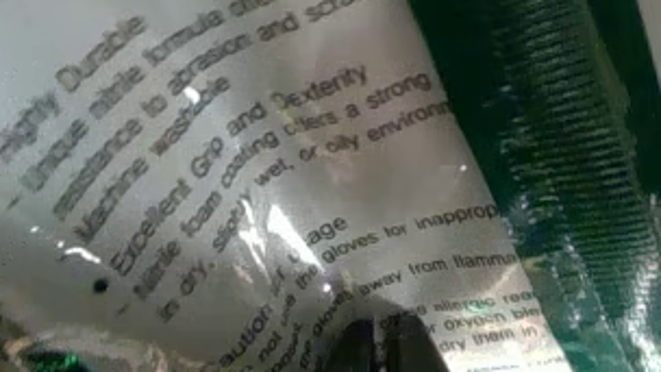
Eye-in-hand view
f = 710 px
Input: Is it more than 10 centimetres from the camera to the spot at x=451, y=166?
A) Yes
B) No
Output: B) No
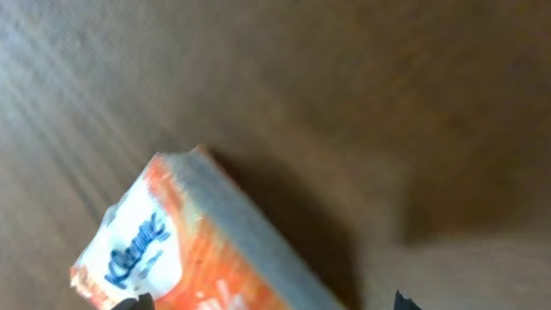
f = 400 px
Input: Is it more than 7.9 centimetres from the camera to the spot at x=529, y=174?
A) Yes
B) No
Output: A) Yes
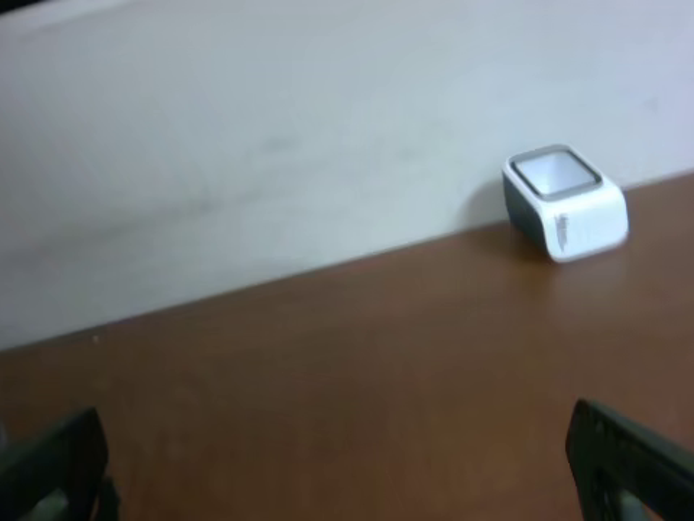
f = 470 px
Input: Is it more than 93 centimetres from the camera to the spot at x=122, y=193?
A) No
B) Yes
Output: A) No
